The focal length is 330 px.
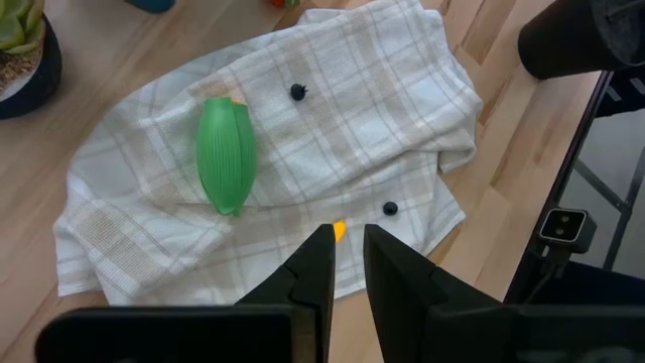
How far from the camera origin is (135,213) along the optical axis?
0.237 metres

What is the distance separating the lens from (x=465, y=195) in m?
0.391

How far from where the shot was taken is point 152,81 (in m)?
0.272

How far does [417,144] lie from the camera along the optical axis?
13.66 inches

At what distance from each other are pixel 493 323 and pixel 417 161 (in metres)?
0.326

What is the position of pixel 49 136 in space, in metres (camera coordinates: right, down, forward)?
(-0.213, -0.037, 0.250)

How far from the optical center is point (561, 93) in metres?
0.457

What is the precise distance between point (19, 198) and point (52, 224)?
2.9cm

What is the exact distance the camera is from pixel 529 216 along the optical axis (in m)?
0.425

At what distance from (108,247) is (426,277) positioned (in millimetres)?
228

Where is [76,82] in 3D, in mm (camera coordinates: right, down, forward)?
(-199, -82, 259)

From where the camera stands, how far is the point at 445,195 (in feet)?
1.233

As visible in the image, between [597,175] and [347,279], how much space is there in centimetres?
203.7

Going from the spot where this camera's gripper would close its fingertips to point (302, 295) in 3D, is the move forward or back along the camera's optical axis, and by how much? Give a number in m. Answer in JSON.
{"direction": "back", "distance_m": 0.049}

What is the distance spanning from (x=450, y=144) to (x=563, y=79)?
0.830 feet

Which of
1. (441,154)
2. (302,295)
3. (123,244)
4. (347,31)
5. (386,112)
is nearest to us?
(302,295)

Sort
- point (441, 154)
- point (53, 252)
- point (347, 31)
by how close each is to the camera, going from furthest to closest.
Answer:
1. point (441, 154)
2. point (347, 31)
3. point (53, 252)

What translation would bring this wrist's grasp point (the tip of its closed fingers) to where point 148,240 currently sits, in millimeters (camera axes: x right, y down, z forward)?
(-135, 21, 120)

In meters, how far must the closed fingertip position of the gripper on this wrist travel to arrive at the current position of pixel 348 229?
0.216

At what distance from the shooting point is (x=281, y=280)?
0.067 m

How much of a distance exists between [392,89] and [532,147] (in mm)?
232

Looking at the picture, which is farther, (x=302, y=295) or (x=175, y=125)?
(x=175, y=125)

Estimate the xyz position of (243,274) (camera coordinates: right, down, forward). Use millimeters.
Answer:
(-72, 80, 291)

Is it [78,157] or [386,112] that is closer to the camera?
[78,157]

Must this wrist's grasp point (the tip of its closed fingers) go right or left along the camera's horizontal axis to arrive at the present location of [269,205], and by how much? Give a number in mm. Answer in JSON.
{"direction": "left", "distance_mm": 59}

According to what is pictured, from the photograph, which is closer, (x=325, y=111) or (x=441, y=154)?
(x=325, y=111)

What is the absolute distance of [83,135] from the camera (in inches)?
10.15
